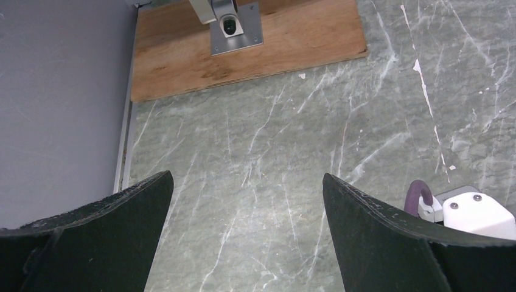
forward reach from the gripper tips to the wooden board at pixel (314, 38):
35 cm
L/R of the wooden board w.r.t. gripper:
right
